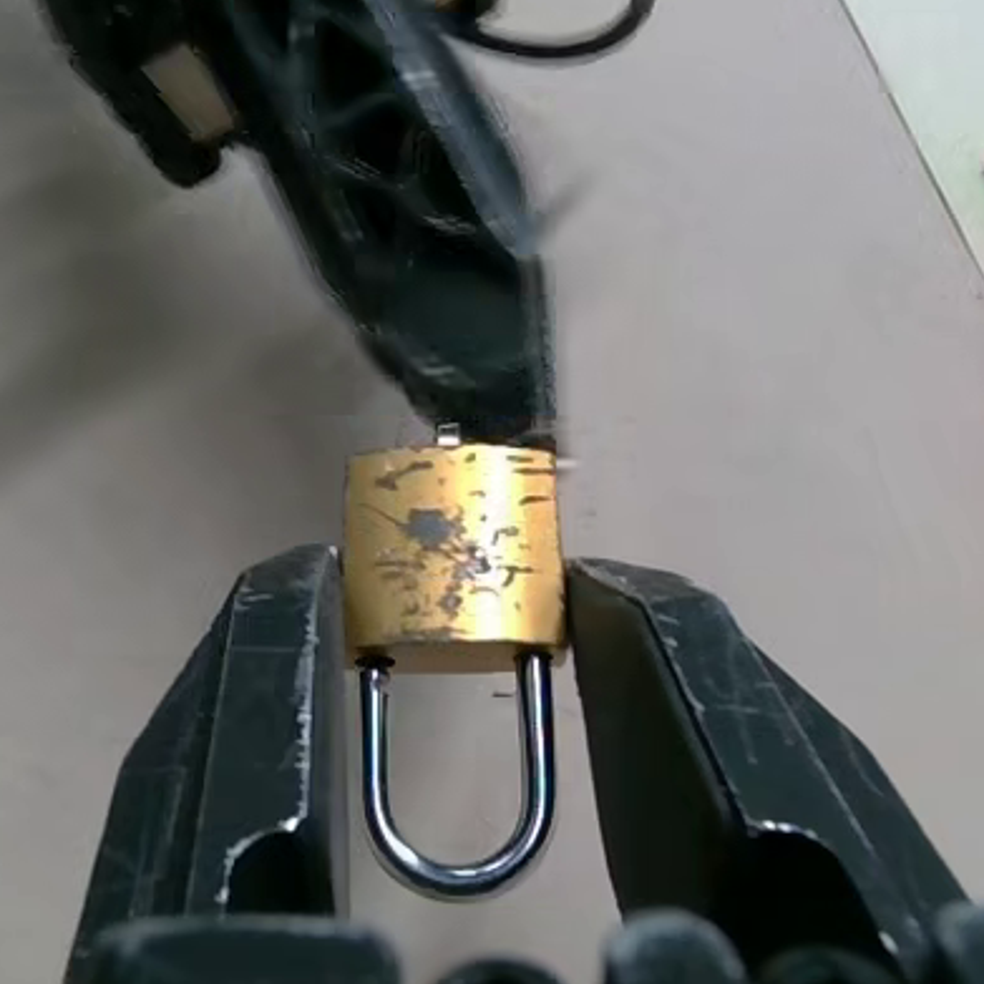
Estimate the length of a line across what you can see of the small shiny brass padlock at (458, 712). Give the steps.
True size ~ 4.4 cm
Endpoints: (448, 443), (465, 896)
Size in pixels = sqrt((465 - 448)**2 + (896 - 443)**2) = 453 px
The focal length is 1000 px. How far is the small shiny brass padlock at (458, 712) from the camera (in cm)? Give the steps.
Depth = focal length * true size / size in pixels = 1000 * 4.4 / 453 = 9.7 cm
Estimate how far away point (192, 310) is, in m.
0.189
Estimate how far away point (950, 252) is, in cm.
34.2
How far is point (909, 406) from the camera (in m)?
0.274
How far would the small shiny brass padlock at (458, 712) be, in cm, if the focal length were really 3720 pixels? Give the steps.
Depth = focal length * true size / size in pixels = 3720 * 4.4 / 453 = 36.1 cm
